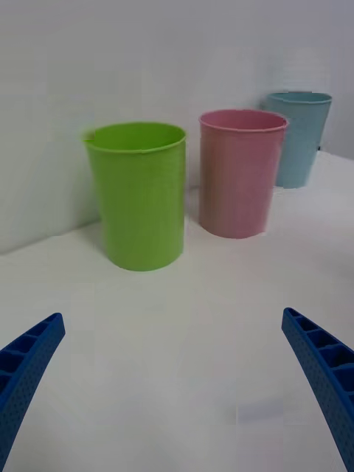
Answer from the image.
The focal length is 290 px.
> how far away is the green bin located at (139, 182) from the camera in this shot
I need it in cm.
41.9 centimeters or so.
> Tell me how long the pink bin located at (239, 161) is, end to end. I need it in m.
About 0.265 meters.
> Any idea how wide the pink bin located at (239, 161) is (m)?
Around 0.143 meters, I'd say.
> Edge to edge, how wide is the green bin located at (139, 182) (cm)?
Somewhere near 13.8 centimeters.
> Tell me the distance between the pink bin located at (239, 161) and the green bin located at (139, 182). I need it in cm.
The distance is about 19.2 centimeters.
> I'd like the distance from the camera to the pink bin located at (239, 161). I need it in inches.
It's roughly 19.9 inches from the lens.
